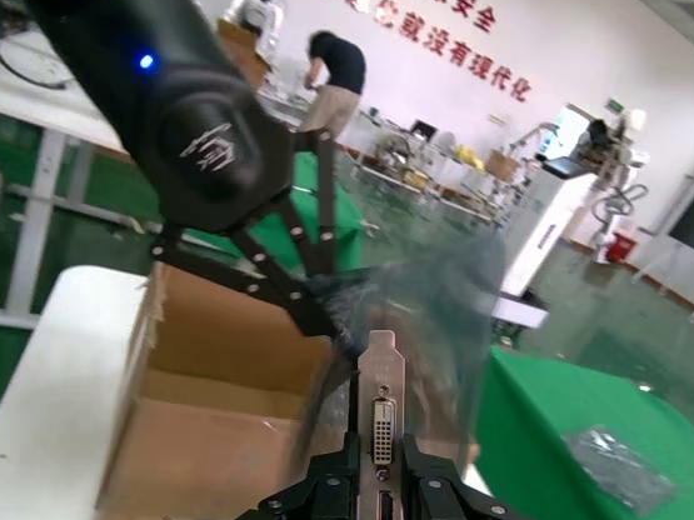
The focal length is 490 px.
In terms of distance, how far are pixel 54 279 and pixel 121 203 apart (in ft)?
2.922

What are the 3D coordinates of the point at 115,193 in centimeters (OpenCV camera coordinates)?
(-127.3, -36.8, 270.7)

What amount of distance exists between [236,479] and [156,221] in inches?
96.14

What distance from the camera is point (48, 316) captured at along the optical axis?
0.614m

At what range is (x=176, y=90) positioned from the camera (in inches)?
9.18

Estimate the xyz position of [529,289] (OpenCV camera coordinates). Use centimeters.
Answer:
(132.3, 21.3, 352.7)

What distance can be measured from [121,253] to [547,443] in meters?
1.927

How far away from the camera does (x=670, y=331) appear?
5371mm

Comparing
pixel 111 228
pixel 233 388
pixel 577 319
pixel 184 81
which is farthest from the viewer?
pixel 577 319

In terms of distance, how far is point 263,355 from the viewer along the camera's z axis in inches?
24.57

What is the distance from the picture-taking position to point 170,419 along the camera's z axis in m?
0.349

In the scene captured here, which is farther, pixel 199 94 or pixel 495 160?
pixel 495 160

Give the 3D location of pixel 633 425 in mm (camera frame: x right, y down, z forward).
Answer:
(662, 383, 1110)

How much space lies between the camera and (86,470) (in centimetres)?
45.7

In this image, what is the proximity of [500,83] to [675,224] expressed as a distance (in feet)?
10.583

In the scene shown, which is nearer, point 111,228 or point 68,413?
point 68,413

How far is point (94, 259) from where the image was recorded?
2.068 meters

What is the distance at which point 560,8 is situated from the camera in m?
5.658

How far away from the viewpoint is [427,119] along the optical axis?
593.6 centimetres

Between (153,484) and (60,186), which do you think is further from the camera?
(60,186)

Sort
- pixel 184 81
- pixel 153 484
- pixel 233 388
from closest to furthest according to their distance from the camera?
pixel 184 81, pixel 153 484, pixel 233 388

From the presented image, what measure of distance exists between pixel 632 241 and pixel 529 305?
187.47 inches

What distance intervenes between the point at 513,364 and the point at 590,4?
6125 mm
